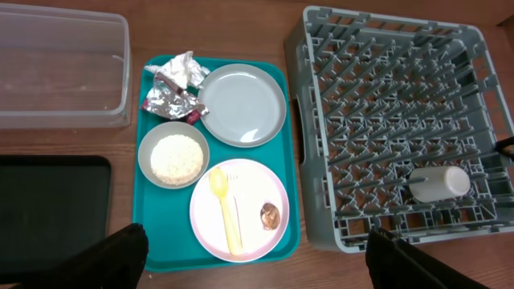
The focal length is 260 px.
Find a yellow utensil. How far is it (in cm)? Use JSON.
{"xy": [226, 212], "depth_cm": 48.8}
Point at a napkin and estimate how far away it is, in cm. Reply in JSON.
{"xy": [181, 71], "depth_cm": 51.1}
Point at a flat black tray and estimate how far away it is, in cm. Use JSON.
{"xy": [48, 209], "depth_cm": 42.9}
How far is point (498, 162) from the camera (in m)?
0.61
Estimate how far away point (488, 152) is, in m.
0.62
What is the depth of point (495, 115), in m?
0.64
